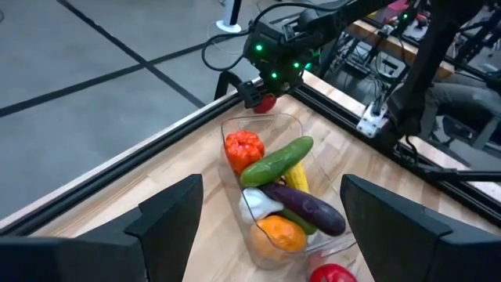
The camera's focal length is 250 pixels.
need to line the fingers up with the orange oval toy fruit at x=286, y=234, which way, left or right?
right
How far in front of the tool tip does the orange oval toy fruit at x=286, y=234 sit along the gripper's pointing direction, ignoring sideways offset? Report lengths in cm.
21.8
